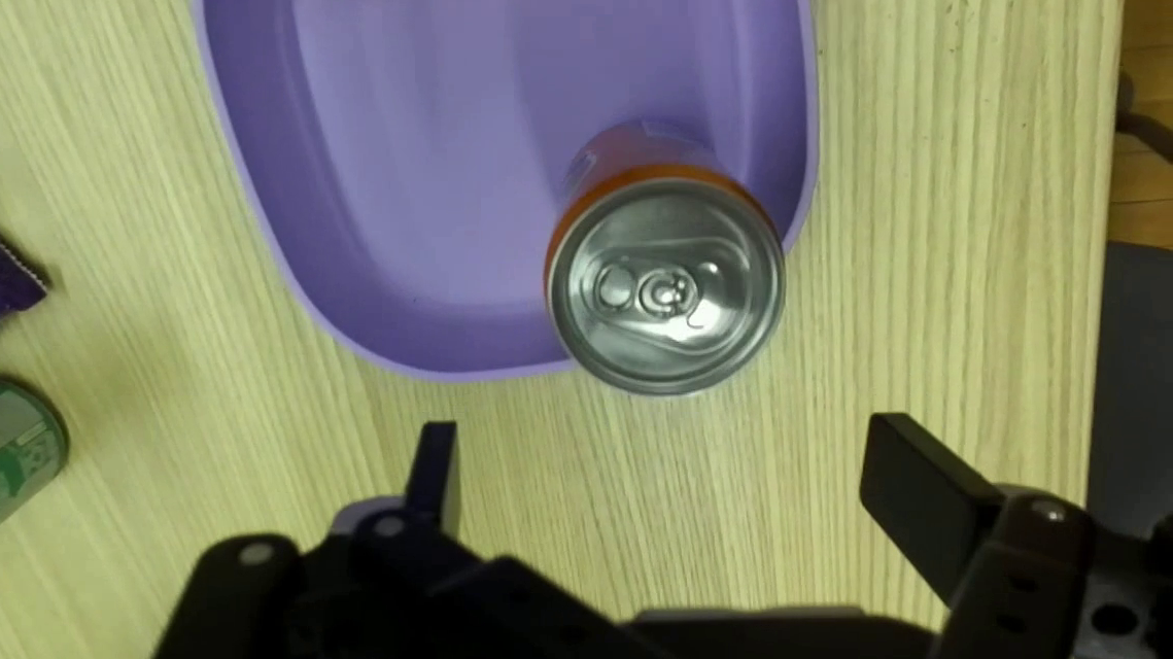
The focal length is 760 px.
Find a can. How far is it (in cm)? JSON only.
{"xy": [662, 281], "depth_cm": 16.8}
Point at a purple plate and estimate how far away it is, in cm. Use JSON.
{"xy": [415, 109], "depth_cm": 26.7}
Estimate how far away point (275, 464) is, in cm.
33.2
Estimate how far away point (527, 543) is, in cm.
33.3
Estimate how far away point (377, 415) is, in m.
0.316
